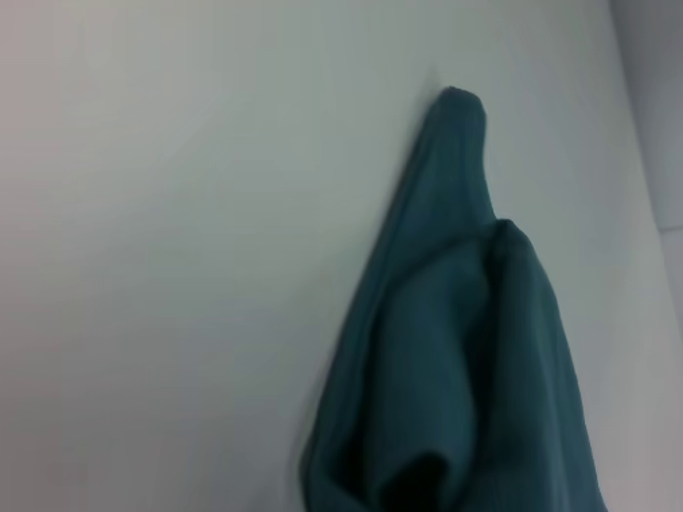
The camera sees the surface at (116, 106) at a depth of 14.0 cm.
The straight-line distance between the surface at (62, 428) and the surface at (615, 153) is 68.6 cm.
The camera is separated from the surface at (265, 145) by 18.5 cm.
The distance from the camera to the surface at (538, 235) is 42.4 cm.
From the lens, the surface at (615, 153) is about 73.4 cm away.
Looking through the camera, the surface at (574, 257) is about 50.5 cm away.
